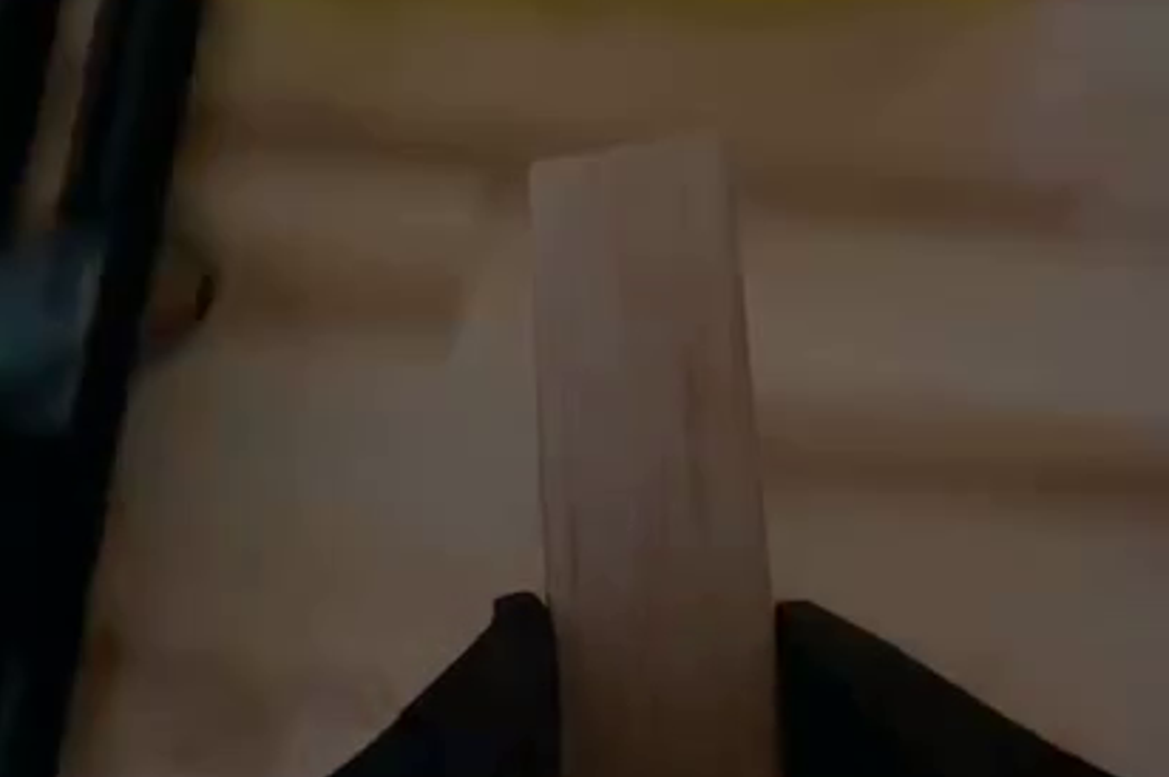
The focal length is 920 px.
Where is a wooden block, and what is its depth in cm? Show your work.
Location: (648, 438)
Endpoints: (543, 477), (755, 457)
Size in pixels = sqrt((755 - 543)**2 + (477 - 457)**2) = 213 px
Real size ~ 2.4 cm
Depth = focal length * real size / size in pixels = 920 * 2.4 / 213 = 10.4 cm
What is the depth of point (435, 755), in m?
0.066
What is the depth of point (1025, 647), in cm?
21.7
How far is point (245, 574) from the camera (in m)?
0.263
